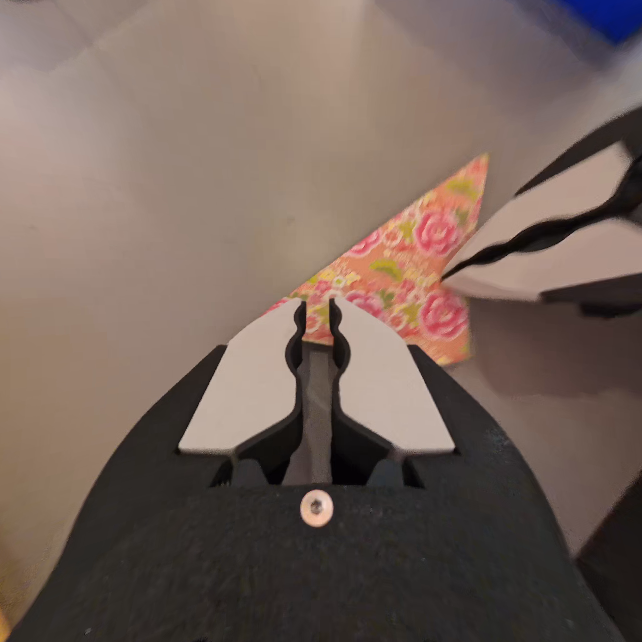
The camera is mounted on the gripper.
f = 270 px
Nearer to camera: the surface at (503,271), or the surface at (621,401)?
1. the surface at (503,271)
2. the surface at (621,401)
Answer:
1. the surface at (503,271)
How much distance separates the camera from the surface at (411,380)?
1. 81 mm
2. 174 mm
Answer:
1. 81 mm
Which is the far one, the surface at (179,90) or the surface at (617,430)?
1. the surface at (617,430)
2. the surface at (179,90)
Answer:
2. the surface at (179,90)
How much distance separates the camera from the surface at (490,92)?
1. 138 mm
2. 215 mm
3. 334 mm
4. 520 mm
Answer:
2. 215 mm
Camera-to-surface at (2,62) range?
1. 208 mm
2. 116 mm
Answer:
1. 208 mm
